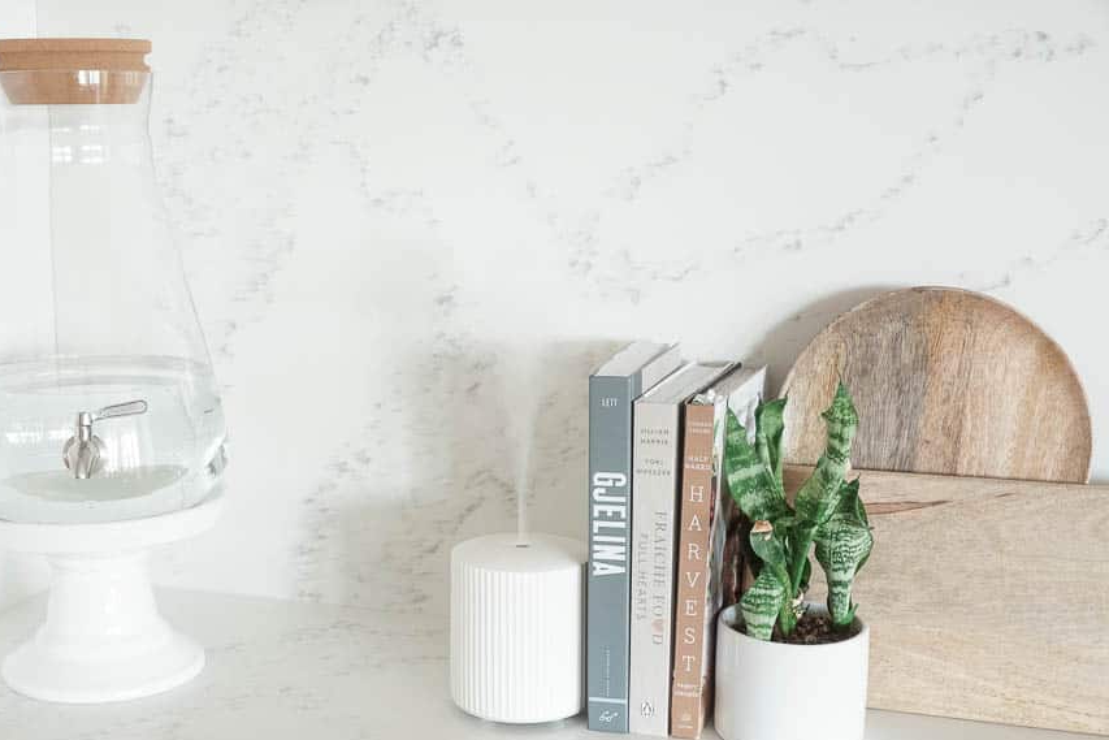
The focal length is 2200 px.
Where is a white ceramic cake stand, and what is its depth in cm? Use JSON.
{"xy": [99, 609], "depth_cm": 176.5}
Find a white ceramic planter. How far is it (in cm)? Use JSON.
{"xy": [789, 692], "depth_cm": 159.7}
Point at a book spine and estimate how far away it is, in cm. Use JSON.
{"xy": [609, 553], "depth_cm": 164.0}
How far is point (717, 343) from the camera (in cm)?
175.9
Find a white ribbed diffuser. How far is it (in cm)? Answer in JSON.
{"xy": [518, 627], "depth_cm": 164.7}
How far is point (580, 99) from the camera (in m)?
1.761
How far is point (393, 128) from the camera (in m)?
1.828
